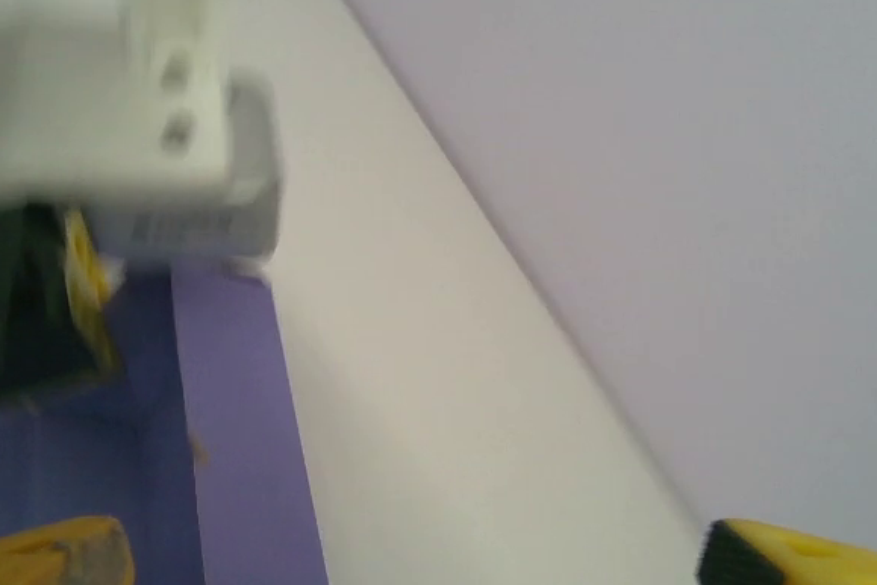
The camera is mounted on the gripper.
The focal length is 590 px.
**Question:** Which way must you shift to be aligned with the box located at (x=234, y=467): left or right? Answer in a sentence.
**Answer:** Relative to the end effector, the box located at (x=234, y=467) falls on the left.

**Question:** How far forward of the tool tip is the box located at (x=234, y=467), along the tool axis? [m] Answer in a sentence.
**Answer:** The forward distance from the fingertips along the gripper's pointing direction to the box located at (x=234, y=467) is 0.056 m.

